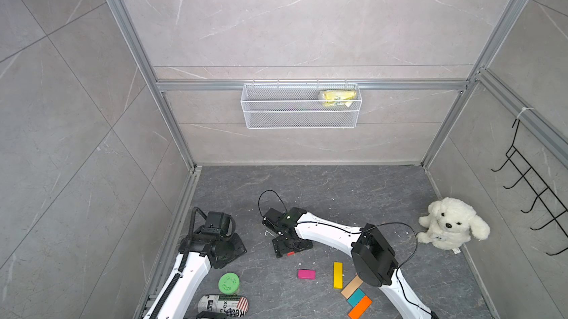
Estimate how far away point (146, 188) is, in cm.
91.9
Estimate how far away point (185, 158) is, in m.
1.220
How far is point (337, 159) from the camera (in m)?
1.256
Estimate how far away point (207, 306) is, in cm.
78.3
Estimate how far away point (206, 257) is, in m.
0.532
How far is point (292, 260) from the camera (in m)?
0.919
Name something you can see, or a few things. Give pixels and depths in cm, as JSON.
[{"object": "magenta block", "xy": [306, 274], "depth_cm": 88.1}, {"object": "yellow block", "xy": [337, 277], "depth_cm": 86.1}, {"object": "printed can lying", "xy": [231, 305], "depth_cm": 78.2}, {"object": "green lid jar", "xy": [228, 283], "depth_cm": 81.8}, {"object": "white wire basket", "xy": [319, 107], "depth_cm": 90.8}, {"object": "teal block", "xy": [356, 297], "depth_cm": 82.1}]
